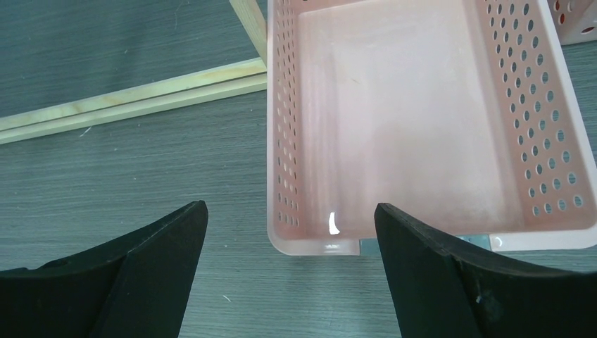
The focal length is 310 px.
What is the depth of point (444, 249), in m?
0.087
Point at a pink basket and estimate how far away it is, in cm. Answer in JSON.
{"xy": [426, 121], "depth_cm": 29.7}
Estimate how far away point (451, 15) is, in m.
0.318
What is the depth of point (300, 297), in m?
0.285
